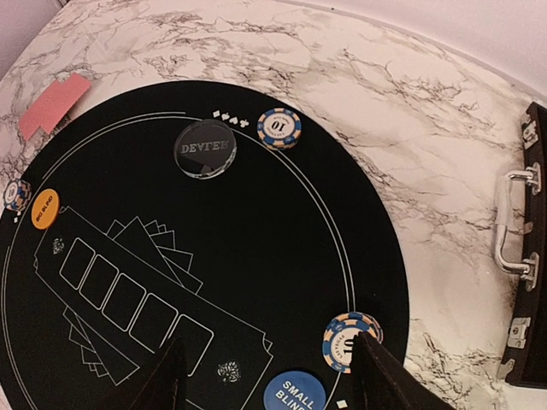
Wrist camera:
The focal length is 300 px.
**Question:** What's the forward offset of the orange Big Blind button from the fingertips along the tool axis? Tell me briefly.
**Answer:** Roughly 18.7 centimetres ahead of the tips.

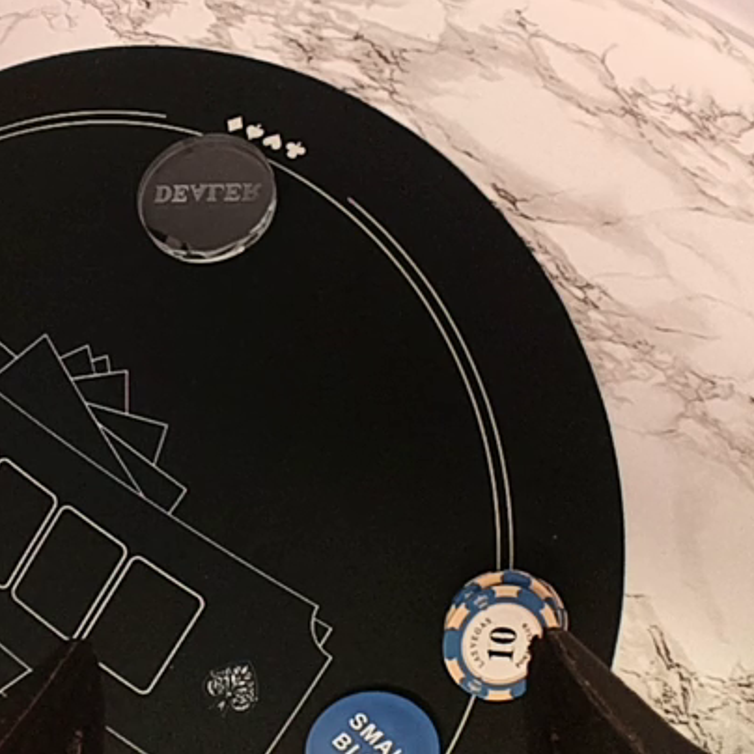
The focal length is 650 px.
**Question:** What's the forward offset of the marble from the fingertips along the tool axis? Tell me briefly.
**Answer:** Roughly 21.6 centimetres ahead of the tips.

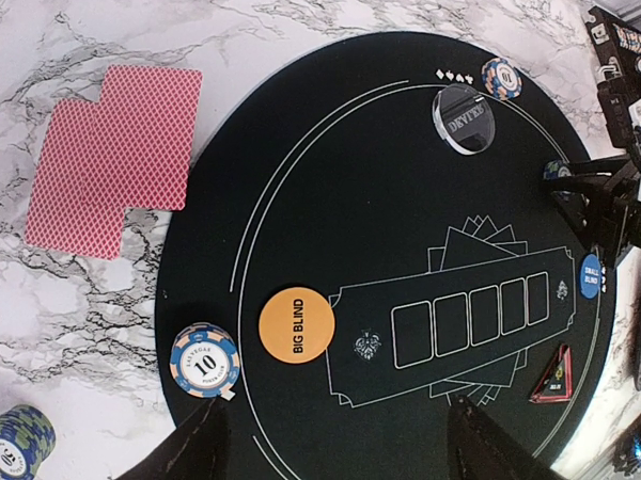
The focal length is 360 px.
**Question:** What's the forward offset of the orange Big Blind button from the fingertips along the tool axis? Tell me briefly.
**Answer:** Roughly 11.5 centimetres ahead of the tips.

